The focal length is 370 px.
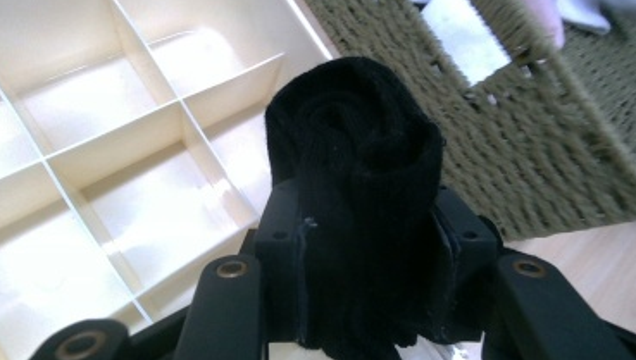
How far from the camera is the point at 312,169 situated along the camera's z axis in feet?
0.28

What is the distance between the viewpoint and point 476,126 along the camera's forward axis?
0.20 metres

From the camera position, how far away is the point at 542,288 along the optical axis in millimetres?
62

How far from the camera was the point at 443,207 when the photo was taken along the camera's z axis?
0.279 feet

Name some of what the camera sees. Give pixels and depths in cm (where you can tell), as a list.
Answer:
- rolled black sock (355, 176): 7.7 cm
- tray (88, 140)
- basket (511, 140): 18.8 cm

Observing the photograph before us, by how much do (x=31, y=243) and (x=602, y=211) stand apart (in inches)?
10.41

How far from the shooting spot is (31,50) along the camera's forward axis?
0.17m

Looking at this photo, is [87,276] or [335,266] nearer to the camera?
[335,266]

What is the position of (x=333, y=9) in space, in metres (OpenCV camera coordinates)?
(0.010, -0.111, 0.243)

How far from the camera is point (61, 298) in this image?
0.17 m

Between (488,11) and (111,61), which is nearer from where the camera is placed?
(488,11)

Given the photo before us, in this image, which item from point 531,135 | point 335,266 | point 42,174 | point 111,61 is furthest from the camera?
point 111,61

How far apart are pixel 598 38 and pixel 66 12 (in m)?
0.43

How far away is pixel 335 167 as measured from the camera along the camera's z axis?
0.275 ft

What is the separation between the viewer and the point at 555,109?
6.35 inches

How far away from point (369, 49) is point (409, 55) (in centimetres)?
3.1

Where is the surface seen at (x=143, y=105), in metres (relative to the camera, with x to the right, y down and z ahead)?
(-0.096, -0.041, 0.208)

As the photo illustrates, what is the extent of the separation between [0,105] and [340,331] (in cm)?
20.1
